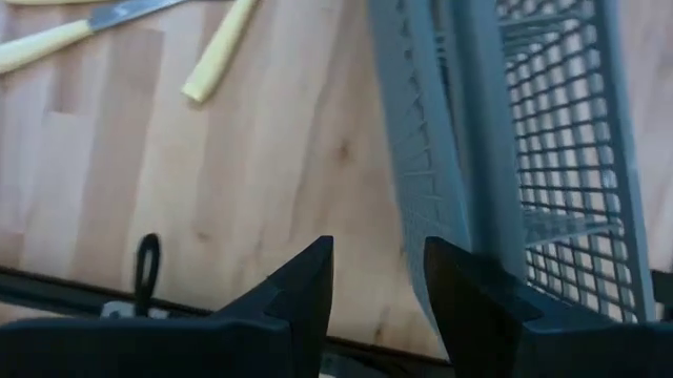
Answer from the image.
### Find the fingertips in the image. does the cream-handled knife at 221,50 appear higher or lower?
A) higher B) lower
A)

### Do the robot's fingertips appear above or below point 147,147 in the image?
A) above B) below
B)

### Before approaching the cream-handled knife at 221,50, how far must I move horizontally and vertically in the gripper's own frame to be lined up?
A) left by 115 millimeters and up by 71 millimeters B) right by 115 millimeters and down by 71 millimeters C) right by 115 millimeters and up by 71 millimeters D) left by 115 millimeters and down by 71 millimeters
A)

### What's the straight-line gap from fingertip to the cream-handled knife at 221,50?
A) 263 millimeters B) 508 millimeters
A)

